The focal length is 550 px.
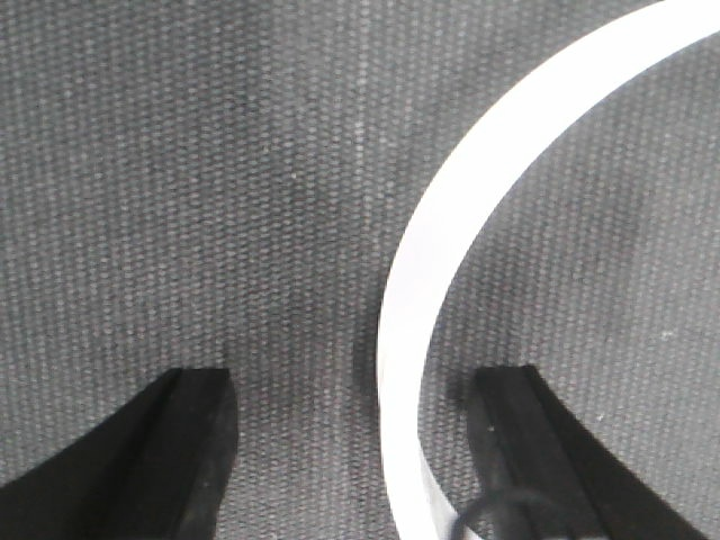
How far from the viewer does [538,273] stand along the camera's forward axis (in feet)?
0.39

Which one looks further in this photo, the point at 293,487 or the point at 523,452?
the point at 293,487

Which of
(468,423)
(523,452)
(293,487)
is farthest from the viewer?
(293,487)

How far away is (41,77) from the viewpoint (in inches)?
4.37

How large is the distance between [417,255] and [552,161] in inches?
1.47

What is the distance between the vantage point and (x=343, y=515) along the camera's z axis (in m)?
0.13

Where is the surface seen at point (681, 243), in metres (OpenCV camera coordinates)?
(0.071, 0.000, 0.118)

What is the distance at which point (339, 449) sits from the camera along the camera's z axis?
5.12 inches

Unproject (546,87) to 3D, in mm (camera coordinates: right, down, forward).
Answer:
(34, -27, 96)

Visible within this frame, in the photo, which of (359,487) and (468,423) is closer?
(468,423)

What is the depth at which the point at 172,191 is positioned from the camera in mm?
116

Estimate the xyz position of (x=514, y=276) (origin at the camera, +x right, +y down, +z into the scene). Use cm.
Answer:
(3.6, 0.7, 12.0)

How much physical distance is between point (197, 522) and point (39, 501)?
22 mm

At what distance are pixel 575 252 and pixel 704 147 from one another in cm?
3.2

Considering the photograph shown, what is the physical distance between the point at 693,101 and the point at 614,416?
2.76 inches

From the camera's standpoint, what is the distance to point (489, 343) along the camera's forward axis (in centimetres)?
12.4

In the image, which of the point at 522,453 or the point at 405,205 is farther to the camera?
the point at 405,205

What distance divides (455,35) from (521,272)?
5.1cm

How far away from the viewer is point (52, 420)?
0.13m

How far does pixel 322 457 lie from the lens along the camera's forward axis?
0.13 metres

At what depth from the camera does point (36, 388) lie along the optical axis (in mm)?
127

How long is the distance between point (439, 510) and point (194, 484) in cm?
6.5

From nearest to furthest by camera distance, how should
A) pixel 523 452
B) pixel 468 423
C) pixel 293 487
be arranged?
pixel 523 452 < pixel 468 423 < pixel 293 487
